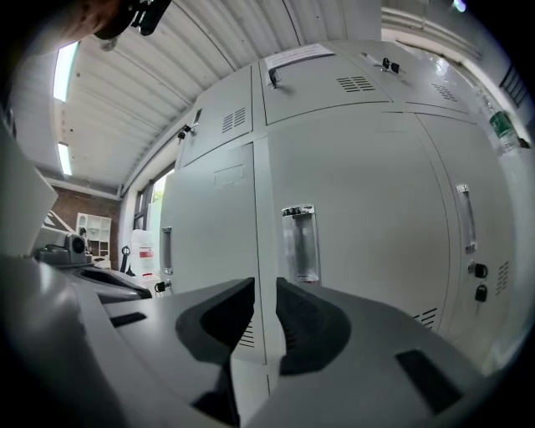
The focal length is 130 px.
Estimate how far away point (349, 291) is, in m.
0.12
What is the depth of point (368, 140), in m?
0.14
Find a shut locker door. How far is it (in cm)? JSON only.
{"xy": [368, 250], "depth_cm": 12.5}
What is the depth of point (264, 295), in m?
0.17
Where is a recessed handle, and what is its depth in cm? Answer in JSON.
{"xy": [300, 245], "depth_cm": 15.8}
